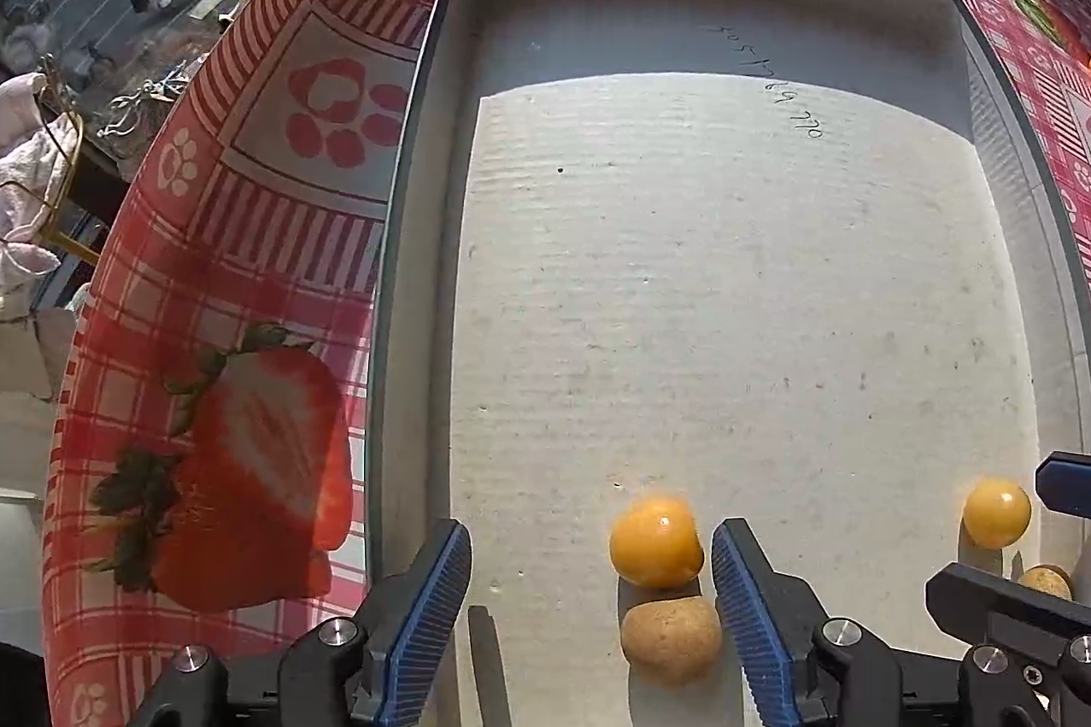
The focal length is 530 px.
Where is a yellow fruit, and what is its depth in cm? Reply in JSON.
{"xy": [995, 517], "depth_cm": 11.7}
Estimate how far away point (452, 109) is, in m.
0.145
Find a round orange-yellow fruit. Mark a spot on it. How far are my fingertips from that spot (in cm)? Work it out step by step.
Where the fingertips would meet: at (589, 530), depth ~ 13.1 cm
Round orange-yellow fruit: at (654, 540), depth ~ 11.5 cm
Ahead = object depth - fingertip depth = 11.5 - 13.1 = -1.6 cm
Right of the fingertips ~ 1.4 cm
Down from the fingertips ~ -0.2 cm
Straight-line distance = sqrt(ahead**2 + right**2 + down**2) = sqrt((-1.6)**2 + 1.4**2 + (-0.2)**2) = 2.1 cm
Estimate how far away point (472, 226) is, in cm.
14.7
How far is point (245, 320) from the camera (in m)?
0.129
